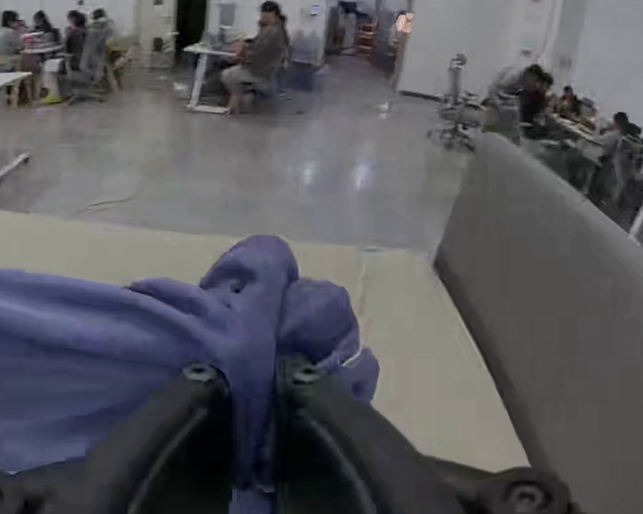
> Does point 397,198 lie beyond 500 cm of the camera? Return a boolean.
False
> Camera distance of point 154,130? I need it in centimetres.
~323.9 cm
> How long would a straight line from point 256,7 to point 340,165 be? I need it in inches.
~161.0 in
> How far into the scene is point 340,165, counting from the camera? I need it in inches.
~132.8 in
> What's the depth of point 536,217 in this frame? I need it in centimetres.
~86.2 cm
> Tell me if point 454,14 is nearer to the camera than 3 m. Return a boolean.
False
